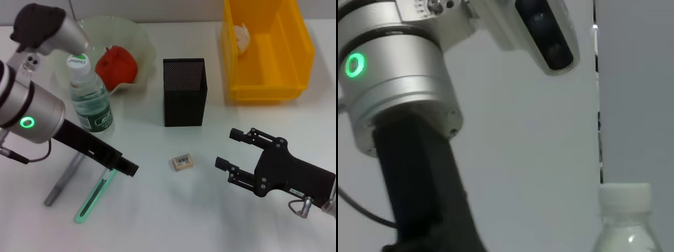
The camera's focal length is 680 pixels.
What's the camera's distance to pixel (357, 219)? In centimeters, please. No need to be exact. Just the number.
85

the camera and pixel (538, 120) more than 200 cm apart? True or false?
false

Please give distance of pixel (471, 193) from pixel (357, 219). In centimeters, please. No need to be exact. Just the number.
15

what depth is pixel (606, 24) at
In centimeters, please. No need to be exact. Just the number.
96

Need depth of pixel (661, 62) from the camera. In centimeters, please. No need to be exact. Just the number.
85

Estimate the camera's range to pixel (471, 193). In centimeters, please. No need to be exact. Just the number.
90

